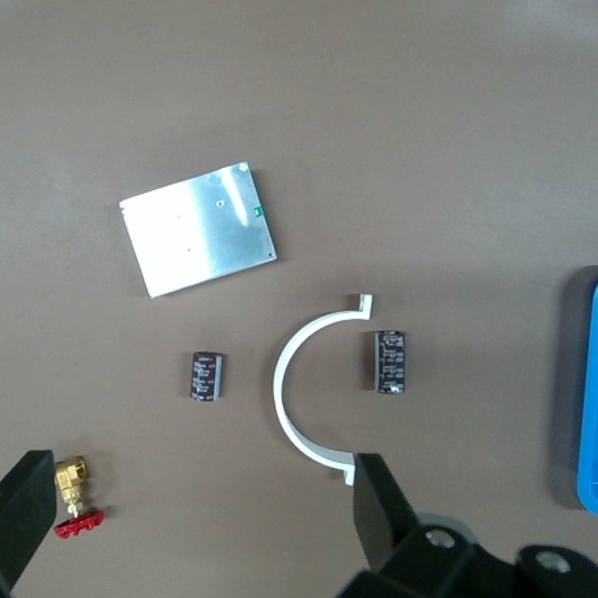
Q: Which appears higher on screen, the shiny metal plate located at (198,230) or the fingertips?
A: The shiny metal plate located at (198,230) is higher in the shot.
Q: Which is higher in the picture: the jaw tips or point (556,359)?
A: In the picture, point (556,359) appears higher than the jaw tips.
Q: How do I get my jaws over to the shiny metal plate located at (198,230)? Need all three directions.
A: 0.027 m to the left, 0.090 m up and 0.339 m forward to get there.
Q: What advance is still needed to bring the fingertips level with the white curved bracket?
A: Around 0.354 m to go.
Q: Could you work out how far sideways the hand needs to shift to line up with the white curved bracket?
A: 0.113 m to the right, more or less.
